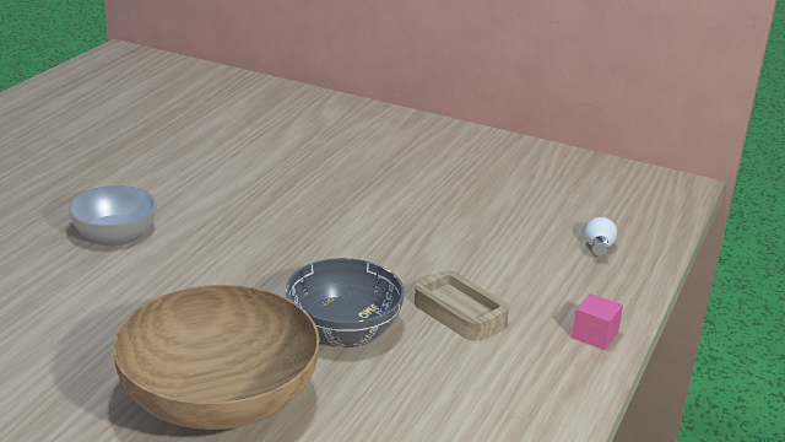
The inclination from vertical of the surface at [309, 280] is 18°.
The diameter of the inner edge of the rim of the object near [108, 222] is 86 mm.
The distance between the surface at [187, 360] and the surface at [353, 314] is 171 mm.
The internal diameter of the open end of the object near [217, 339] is 168 mm.
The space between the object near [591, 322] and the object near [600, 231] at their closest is 116 mm.
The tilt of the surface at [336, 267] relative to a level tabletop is 80°.
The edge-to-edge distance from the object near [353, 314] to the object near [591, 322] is 164 mm.
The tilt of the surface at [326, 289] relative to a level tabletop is 59°.
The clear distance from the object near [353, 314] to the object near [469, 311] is 27 mm.
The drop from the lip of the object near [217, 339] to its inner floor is 57 mm.
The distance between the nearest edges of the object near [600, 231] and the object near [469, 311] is 154 mm.
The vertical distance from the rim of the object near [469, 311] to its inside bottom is 11 mm.
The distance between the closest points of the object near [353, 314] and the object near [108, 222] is 199 mm.
